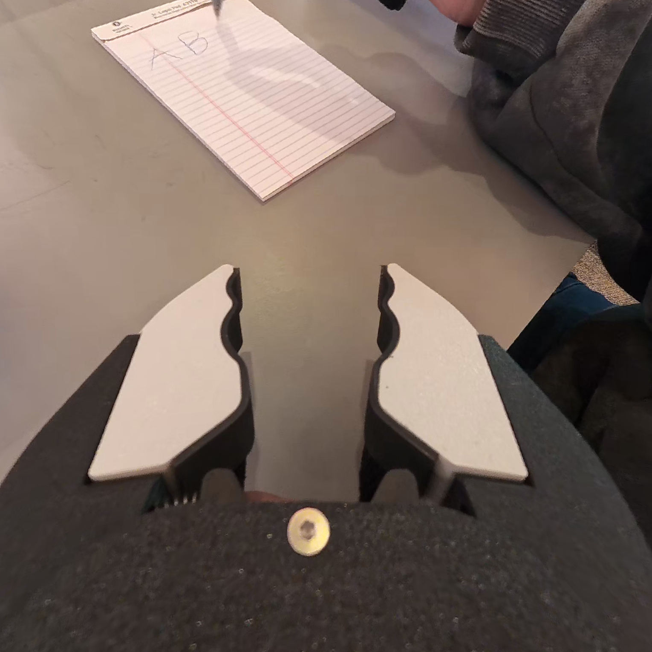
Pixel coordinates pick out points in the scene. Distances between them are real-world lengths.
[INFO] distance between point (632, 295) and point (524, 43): 18.4 centimetres.
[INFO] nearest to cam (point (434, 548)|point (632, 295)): Point (434, 548).
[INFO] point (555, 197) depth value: 23.0 centimetres.
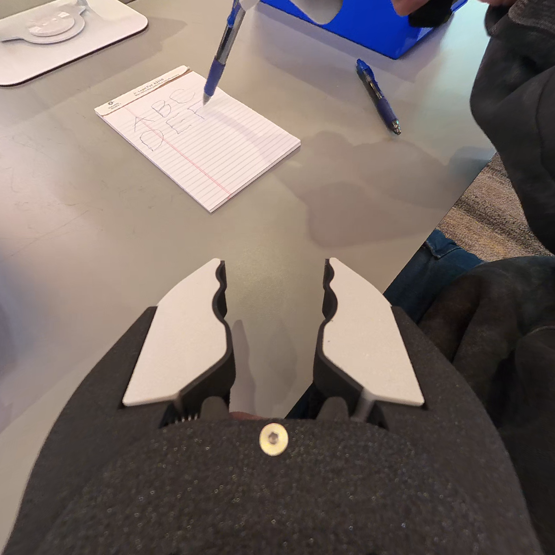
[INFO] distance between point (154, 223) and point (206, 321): 17.0 centimetres.
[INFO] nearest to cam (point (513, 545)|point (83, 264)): Point (513, 545).
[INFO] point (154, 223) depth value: 21.3 centimetres.
